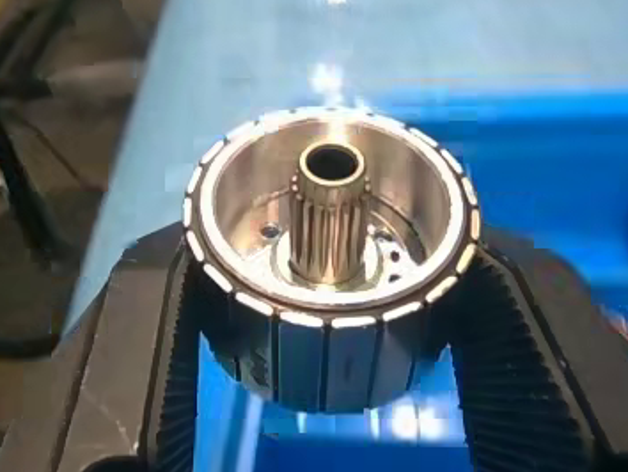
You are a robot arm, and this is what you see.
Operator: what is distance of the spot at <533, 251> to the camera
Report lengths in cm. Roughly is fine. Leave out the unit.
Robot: 9
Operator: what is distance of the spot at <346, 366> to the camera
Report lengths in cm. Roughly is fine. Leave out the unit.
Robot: 8
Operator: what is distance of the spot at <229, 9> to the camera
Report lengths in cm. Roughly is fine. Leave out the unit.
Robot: 46
